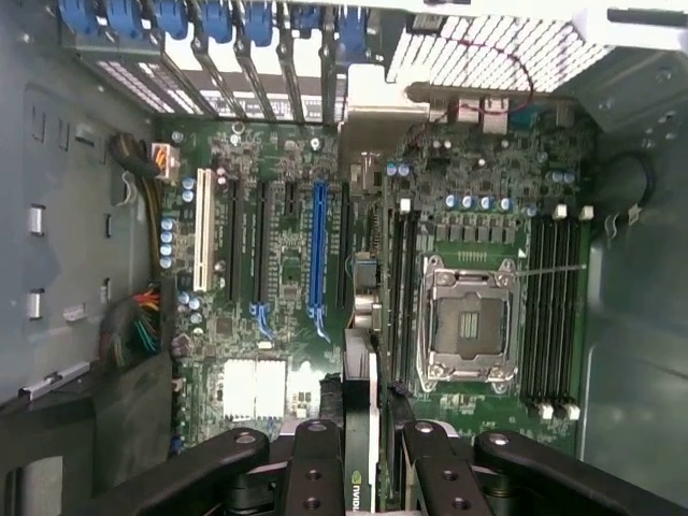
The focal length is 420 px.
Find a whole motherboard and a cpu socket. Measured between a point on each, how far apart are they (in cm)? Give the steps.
Whole motherboard: at (433, 257), depth: about 31.5 cm
Cpu socket: at (467, 327), depth: about 31.6 cm
Difference across the image: about 5.8 cm
Depth difference = 31.6 - 31.5 = 0.1 cm
Straight-line distance = sqrt(difference across the image^2 + depth difference^2) = sqrt(5.8^2 + 0.1^2) = 5.8 cm
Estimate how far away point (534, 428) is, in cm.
32.4
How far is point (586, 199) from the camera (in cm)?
31.7
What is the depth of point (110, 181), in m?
0.250
